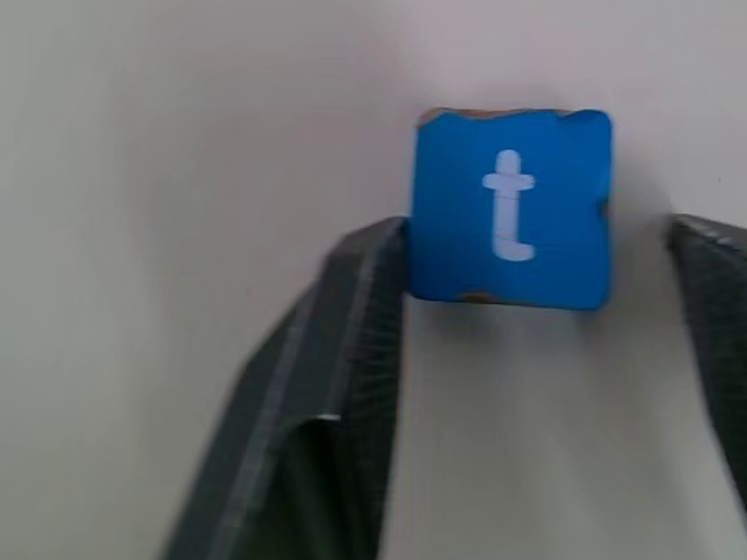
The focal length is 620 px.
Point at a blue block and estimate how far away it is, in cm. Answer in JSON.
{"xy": [510, 198], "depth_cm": 9.6}
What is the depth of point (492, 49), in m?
0.11
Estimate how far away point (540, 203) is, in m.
0.09
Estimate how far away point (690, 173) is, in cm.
9.9
